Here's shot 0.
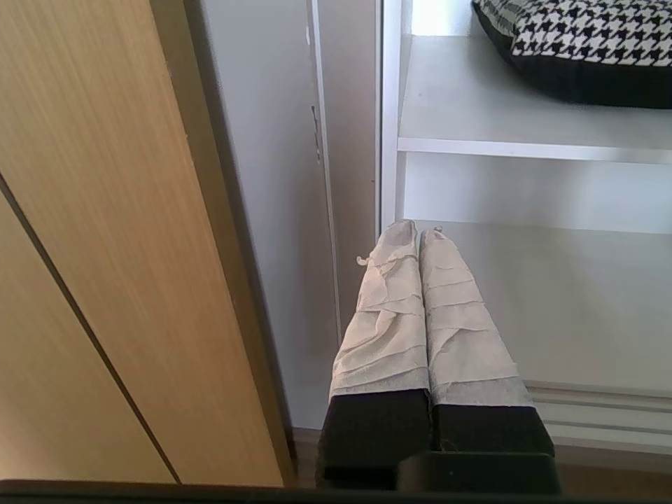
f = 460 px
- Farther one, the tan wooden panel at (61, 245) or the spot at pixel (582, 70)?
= spot at pixel (582, 70)
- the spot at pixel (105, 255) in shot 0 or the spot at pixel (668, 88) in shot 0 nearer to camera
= spot at pixel (105, 255) in shot 0
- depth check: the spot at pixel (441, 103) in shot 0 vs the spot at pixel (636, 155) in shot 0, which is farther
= spot at pixel (441, 103) in shot 0
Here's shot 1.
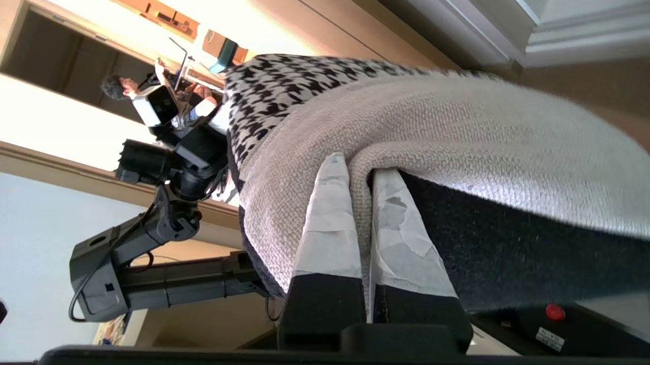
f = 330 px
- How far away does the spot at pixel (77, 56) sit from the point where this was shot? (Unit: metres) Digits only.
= 4.146
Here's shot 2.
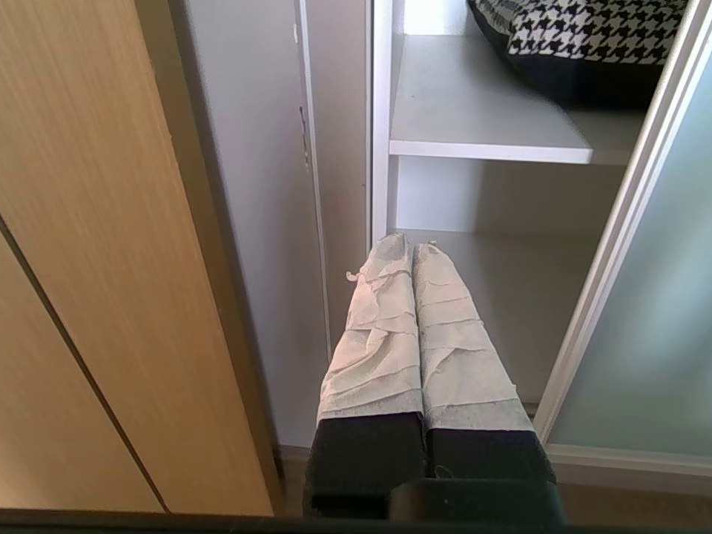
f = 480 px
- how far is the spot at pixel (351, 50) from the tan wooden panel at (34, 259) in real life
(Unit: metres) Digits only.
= 0.351
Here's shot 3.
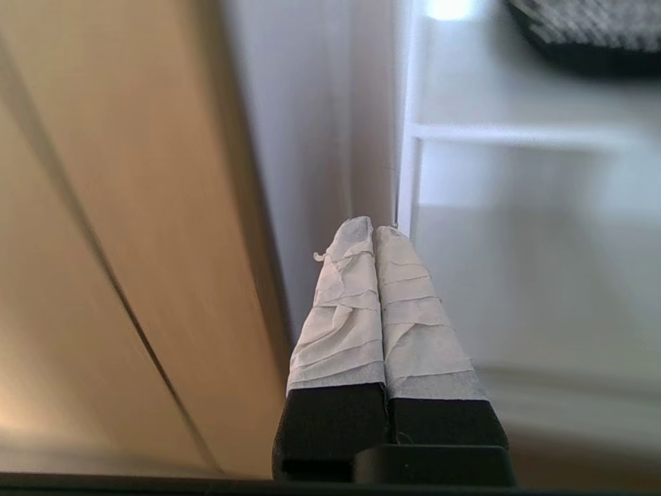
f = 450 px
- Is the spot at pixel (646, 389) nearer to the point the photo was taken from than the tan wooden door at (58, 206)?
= No.
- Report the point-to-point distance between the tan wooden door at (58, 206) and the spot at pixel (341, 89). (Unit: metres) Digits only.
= 0.313
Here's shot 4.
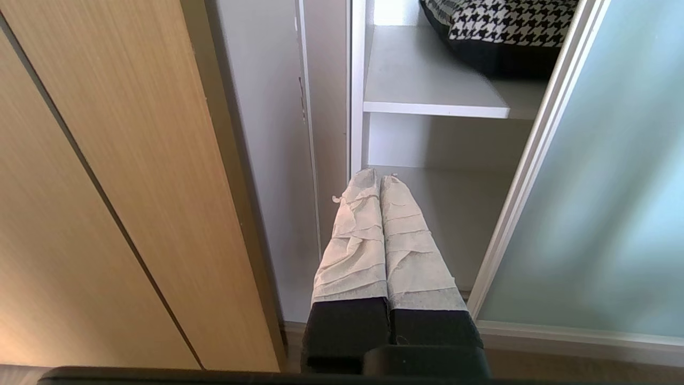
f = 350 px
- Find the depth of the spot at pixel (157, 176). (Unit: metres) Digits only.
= 0.434
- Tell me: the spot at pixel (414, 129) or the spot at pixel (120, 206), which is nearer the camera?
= spot at pixel (120, 206)
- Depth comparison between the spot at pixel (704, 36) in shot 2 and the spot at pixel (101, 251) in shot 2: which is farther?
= spot at pixel (101, 251) in shot 2
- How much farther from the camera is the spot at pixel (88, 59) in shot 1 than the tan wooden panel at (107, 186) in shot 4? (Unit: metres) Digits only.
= 3.738
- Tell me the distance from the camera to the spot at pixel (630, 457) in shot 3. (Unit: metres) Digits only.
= 0.731
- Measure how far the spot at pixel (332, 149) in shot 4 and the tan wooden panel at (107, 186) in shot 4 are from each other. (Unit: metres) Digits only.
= 0.302
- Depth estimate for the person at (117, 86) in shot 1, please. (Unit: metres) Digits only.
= 3.103
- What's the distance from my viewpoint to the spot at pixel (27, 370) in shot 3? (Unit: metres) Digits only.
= 0.619
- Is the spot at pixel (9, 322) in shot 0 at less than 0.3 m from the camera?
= No.
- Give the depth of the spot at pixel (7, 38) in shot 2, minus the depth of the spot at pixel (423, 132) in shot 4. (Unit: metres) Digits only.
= -0.691
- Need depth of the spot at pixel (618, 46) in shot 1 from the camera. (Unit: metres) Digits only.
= 0.755
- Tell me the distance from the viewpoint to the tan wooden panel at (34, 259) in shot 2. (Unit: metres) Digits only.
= 0.463
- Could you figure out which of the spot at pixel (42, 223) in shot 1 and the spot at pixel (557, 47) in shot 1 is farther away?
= spot at pixel (42, 223) in shot 1
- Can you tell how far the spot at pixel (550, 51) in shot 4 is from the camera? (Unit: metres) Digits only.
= 0.550
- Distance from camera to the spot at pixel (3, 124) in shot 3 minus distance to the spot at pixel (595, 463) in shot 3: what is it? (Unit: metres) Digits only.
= -0.327
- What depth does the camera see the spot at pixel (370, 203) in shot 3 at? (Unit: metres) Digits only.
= 0.498
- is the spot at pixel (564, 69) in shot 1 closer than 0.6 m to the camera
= No.
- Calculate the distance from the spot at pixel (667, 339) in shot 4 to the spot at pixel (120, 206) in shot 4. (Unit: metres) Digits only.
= 1.056
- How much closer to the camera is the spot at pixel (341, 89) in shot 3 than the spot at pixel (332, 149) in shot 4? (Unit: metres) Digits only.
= 0.074
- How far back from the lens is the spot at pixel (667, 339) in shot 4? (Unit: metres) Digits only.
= 0.735
